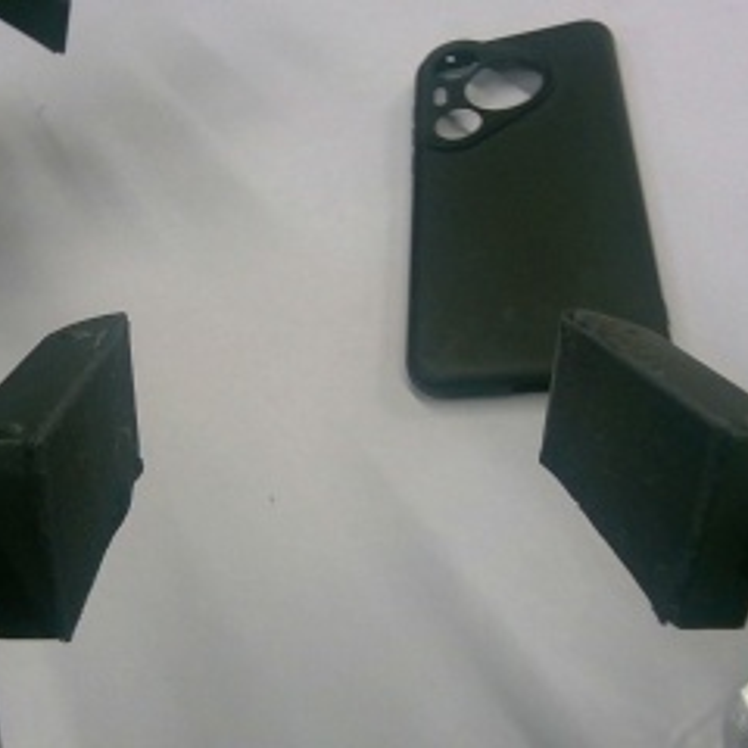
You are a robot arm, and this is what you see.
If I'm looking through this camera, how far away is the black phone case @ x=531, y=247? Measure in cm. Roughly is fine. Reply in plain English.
The depth of the black phone case @ x=531, y=247 is 22cm.
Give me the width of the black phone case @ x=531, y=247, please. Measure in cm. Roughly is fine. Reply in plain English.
To grasp the black phone case @ x=531, y=247, the gripper must open about 7cm.
